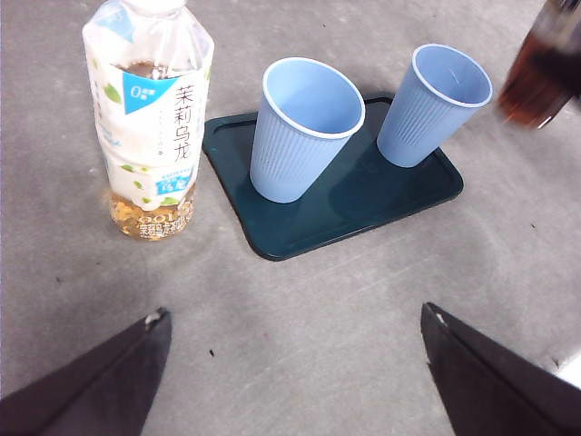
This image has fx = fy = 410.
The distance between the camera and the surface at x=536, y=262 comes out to 45 centimeters.
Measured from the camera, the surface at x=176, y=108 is 22 centimeters away.
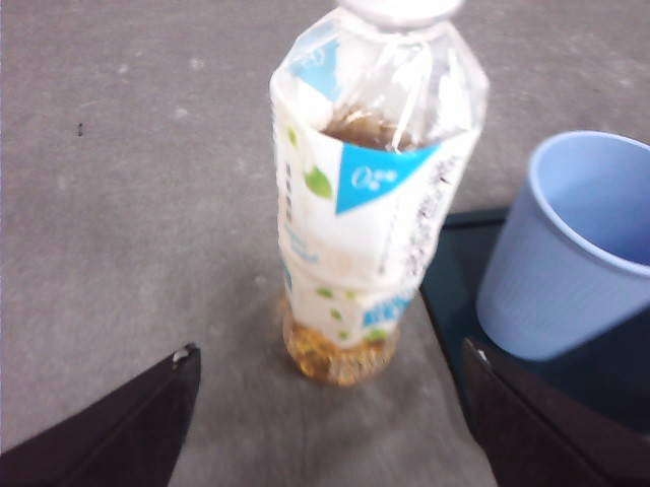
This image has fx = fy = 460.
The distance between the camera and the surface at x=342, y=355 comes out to 20 centimeters.
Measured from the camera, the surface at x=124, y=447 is 9 centimeters away.
